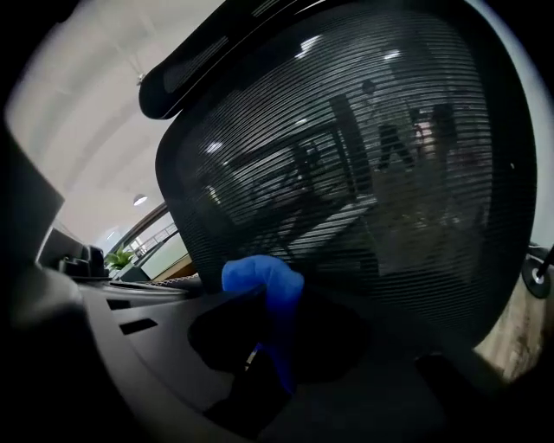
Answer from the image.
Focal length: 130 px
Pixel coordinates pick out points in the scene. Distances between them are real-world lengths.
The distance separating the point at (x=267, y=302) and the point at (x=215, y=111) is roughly 213 millimetres.
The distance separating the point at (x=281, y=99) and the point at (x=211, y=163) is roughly 106 millimetres.
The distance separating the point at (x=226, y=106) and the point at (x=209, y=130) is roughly 37 millimetres.
